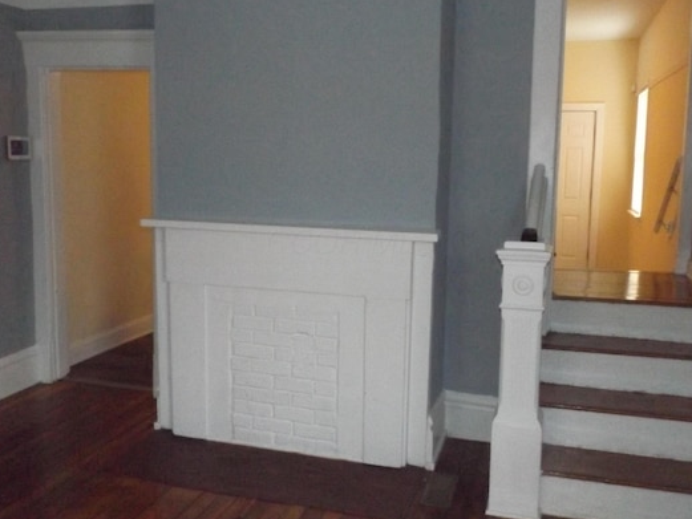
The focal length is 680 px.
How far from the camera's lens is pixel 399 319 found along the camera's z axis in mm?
3147

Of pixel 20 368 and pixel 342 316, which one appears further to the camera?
pixel 20 368

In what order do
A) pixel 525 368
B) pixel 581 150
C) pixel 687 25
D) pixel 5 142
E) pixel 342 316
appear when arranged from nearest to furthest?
pixel 525 368 < pixel 342 316 < pixel 5 142 < pixel 687 25 < pixel 581 150

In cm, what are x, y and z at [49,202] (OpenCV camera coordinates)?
(-182, -35, 419)

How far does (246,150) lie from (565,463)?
2.01 meters

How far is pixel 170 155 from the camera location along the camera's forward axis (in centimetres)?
342

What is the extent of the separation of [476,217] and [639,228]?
373 cm

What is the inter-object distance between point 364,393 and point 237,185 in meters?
1.18

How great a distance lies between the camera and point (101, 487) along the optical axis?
301 cm

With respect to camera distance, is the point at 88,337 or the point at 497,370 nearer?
the point at 497,370

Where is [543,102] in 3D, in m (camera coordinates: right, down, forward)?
(0.94, -0.75, 3.22)

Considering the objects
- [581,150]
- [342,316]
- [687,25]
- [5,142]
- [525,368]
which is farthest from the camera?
[581,150]

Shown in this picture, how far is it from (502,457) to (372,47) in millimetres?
1867

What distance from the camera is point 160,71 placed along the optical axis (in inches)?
133

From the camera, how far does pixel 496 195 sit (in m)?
3.41

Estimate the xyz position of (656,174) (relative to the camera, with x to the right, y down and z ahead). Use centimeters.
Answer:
(259, -71, 564)

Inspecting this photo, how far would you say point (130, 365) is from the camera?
4.72 m

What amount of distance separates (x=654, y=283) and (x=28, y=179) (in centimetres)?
381

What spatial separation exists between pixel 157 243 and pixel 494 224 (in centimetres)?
172

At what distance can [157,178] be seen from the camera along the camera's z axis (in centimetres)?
348

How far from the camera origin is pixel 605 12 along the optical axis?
6202 millimetres

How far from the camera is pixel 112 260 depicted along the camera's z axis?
5158 millimetres

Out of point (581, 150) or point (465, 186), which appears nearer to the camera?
point (465, 186)
